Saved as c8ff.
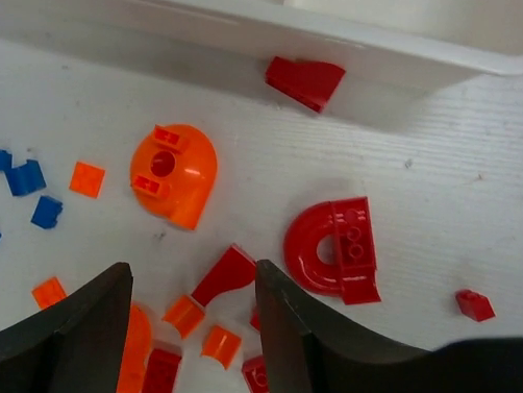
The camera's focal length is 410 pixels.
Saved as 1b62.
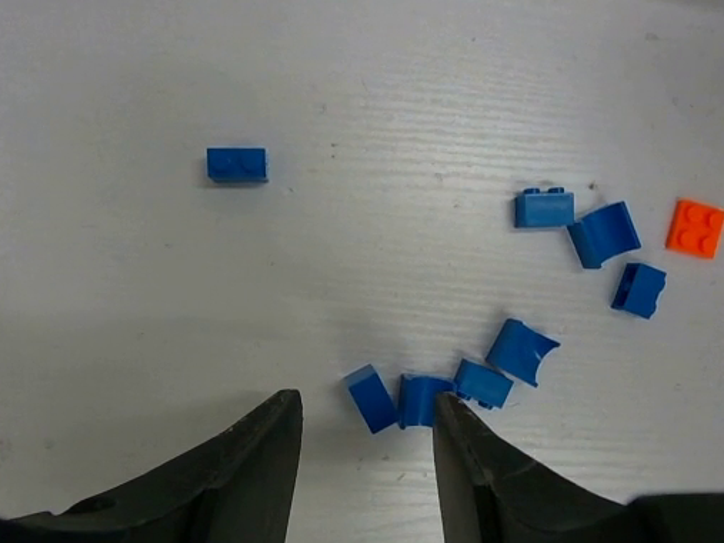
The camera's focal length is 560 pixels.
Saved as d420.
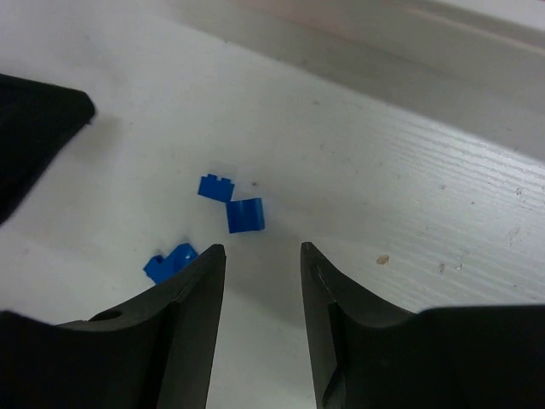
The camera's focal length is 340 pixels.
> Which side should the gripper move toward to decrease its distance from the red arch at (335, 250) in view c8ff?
right
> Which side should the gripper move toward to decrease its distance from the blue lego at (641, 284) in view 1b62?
right
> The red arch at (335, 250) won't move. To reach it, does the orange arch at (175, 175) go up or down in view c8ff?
down
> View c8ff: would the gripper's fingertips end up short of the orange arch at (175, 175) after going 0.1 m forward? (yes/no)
no
